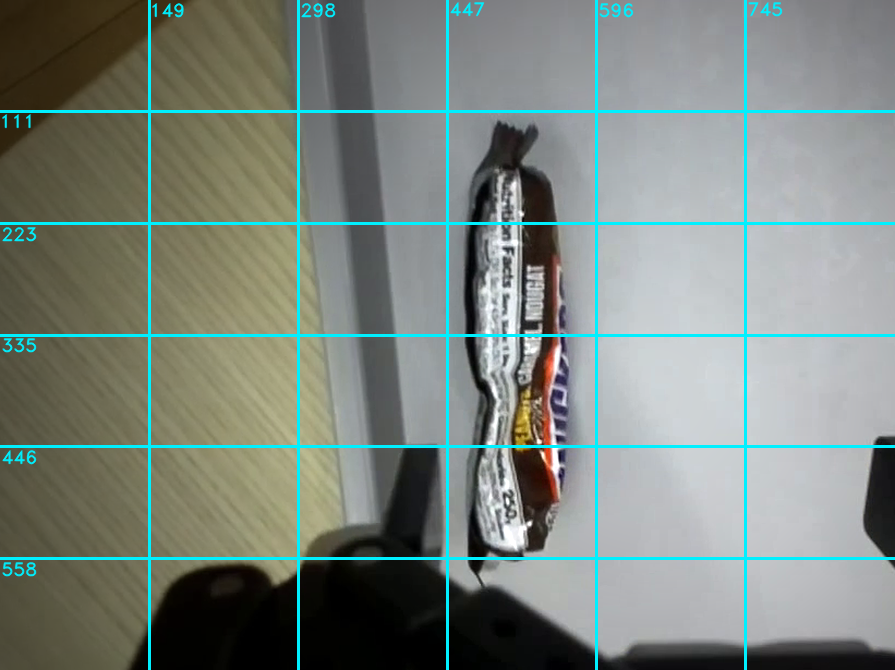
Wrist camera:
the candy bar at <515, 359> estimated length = 0.129 m.
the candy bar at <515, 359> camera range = 0.233 m.
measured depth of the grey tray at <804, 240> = 0.252 m.
